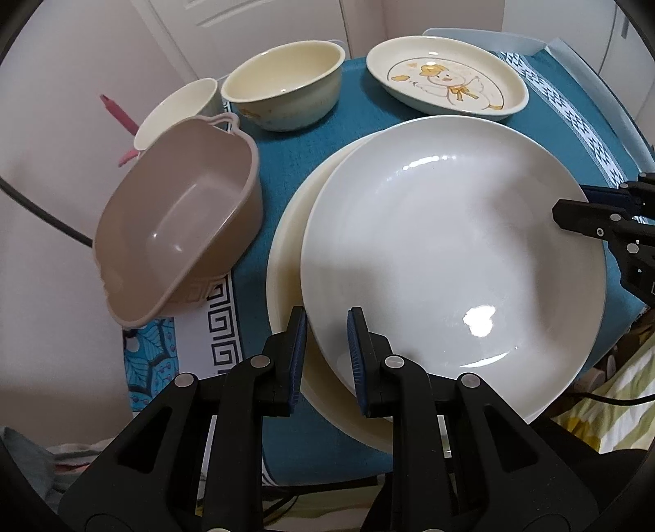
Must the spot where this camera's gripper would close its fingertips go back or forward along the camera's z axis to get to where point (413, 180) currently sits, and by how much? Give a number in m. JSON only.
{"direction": "forward", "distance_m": 0.025}

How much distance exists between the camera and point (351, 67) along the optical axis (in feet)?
0.848

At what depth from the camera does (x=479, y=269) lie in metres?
0.138

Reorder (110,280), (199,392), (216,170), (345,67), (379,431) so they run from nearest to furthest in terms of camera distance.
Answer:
(199,392) → (379,431) → (110,280) → (216,170) → (345,67)

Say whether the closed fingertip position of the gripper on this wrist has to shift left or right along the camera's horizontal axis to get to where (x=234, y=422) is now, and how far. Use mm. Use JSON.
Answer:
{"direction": "left", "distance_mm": 22}

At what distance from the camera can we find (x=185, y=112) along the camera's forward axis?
0.247m

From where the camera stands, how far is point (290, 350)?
0.083 m

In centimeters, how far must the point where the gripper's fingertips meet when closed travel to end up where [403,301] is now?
4.7

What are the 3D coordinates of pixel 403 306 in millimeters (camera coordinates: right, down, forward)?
(46, 29, 137)

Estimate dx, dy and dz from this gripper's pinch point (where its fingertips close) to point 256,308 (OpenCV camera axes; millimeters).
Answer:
(-49, 3, 43)

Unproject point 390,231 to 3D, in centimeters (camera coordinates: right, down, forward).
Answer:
(4.1, -1.5, 15.2)

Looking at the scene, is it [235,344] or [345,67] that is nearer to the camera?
[235,344]

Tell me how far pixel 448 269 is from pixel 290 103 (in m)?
0.171

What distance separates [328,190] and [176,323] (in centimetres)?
16.3

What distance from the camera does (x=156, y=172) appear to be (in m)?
0.196

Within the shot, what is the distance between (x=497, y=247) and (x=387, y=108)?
0.579ft

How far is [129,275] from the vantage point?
18.0 cm

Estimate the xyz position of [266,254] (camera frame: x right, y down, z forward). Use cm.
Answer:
(-4.4, -0.1, 18.8)

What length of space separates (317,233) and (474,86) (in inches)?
10.87

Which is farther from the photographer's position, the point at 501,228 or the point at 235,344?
the point at 235,344

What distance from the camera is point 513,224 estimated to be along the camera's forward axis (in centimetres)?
13.4

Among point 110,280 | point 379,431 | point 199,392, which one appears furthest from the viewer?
point 110,280

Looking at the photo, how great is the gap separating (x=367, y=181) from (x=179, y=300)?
0.139 m

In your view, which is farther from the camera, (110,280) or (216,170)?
(216,170)

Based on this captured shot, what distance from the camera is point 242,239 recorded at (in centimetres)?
15.8

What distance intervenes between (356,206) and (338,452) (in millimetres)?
160

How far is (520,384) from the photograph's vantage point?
97mm
